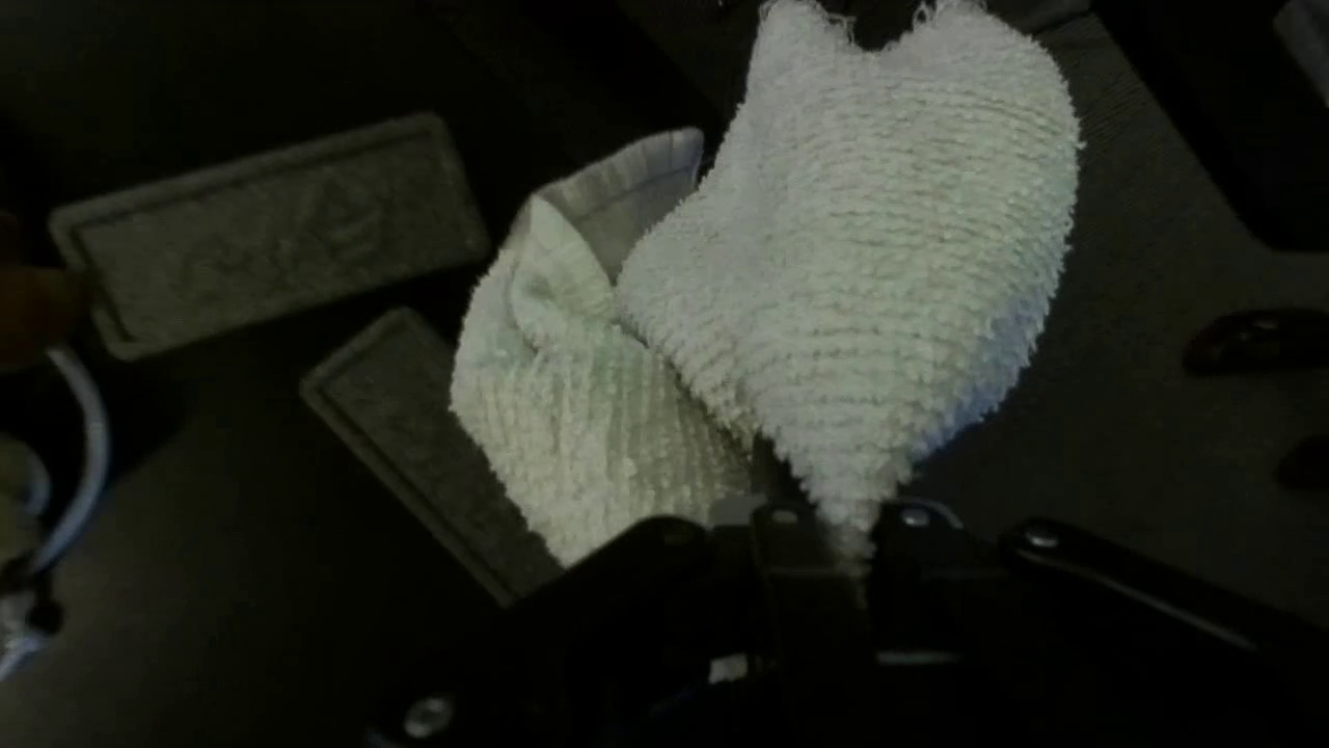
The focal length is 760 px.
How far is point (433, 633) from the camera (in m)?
0.32
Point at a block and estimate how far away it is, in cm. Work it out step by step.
Pixel: (275, 239)
Opposite edges: (96, 284), (466, 178)
Size in the image = sqrt((466 - 96)^2 + (284 - 178)^2) = 385 px
Real size: about 12.9 cm
Depth = focal length * real size / size in the image = 760 * 12.9 / 385 = 25.5 cm
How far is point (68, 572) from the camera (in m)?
0.28
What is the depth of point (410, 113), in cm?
27.1
